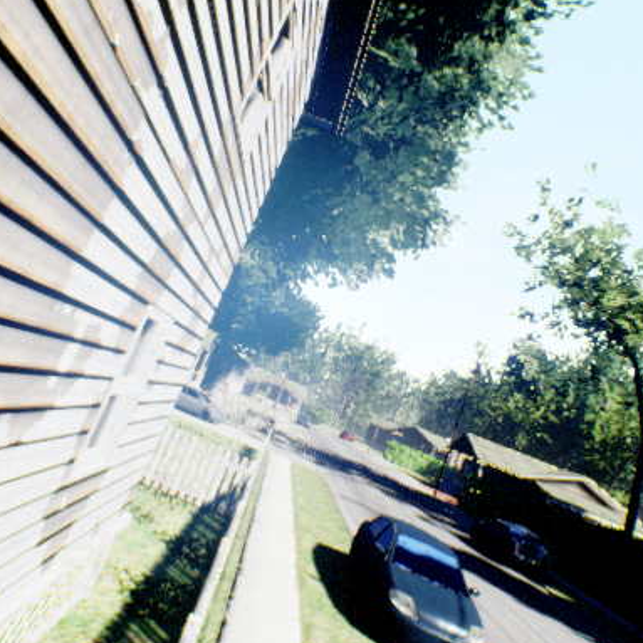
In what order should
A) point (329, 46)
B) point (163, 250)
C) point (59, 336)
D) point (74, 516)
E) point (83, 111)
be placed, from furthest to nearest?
point (329, 46) > point (74, 516) > point (163, 250) > point (59, 336) > point (83, 111)

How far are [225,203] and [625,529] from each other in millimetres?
31579

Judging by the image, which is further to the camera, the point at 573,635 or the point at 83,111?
the point at 573,635

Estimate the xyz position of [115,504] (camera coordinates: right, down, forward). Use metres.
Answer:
(-2.45, 2.14, 6.47)

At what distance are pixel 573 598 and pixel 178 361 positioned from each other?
21.7 metres

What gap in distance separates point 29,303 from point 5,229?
551 millimetres

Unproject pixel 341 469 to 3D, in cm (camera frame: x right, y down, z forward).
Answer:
(134, 996, 3745)

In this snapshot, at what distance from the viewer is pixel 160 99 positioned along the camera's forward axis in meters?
3.24

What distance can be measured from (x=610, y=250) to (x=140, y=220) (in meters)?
29.7

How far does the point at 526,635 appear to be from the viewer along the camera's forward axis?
1397 cm

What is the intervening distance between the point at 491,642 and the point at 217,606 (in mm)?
7210

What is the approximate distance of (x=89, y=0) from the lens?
2.20 m

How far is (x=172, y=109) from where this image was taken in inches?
137

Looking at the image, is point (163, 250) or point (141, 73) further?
point (163, 250)

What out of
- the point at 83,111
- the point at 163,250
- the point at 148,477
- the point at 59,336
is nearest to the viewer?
the point at 83,111

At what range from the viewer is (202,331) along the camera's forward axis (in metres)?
7.47

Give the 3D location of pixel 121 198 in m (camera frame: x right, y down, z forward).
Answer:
(-1.25, -0.77, 3.29)

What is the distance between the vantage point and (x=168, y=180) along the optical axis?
3.93 meters

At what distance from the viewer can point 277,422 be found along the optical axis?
61820 millimetres

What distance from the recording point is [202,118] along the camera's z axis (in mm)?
4087

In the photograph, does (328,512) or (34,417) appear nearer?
(34,417)

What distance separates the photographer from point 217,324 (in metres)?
63.2

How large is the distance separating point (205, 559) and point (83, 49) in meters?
9.45
